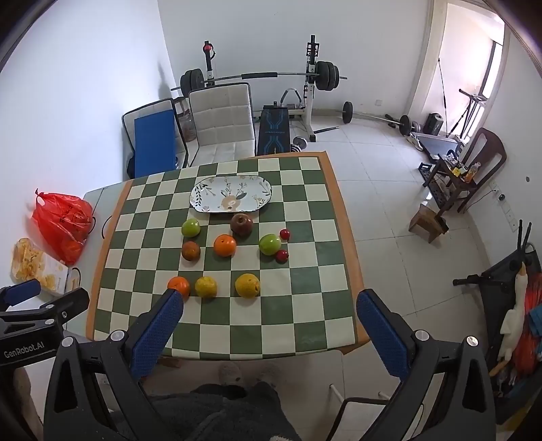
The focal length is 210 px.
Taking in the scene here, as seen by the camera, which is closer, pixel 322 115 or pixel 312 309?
pixel 312 309

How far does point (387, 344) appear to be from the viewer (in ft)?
0.247

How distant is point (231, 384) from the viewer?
34.61 inches

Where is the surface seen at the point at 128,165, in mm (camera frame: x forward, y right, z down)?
(1186, -997, -463)

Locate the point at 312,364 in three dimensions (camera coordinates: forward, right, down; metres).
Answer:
(0.993, 0.247, 0.764)

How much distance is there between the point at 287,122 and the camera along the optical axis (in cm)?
188.0

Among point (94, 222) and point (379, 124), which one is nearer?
point (94, 222)

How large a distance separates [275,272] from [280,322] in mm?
136

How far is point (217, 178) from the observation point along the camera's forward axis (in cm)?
71.8

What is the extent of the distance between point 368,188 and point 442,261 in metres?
0.941

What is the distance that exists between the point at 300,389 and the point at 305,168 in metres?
1.143

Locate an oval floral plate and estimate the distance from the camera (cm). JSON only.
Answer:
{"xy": [231, 194], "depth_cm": 69.8}

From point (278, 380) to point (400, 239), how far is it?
4.317 ft

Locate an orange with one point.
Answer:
(180, 286)

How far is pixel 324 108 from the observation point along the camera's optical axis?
7.486ft

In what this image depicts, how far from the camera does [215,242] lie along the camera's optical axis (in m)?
0.567

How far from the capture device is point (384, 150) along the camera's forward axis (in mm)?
1984

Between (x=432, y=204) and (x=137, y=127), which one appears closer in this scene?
(x=137, y=127)

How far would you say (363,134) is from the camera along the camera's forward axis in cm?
214.6
